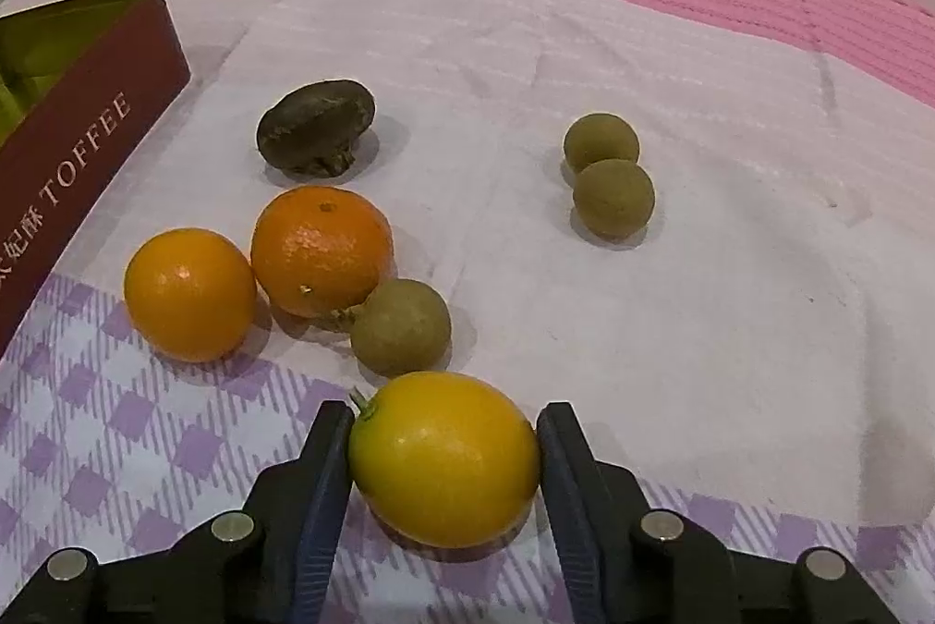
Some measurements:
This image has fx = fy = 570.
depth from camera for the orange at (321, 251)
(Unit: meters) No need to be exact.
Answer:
0.14 meters
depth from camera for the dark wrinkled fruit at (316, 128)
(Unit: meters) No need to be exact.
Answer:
0.18 meters
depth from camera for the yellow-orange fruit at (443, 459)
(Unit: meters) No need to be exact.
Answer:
0.10 meters
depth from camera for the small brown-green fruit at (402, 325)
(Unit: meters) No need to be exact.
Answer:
0.14 meters
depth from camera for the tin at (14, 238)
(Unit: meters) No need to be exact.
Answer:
0.16 meters
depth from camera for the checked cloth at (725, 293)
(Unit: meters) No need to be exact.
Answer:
0.16 meters
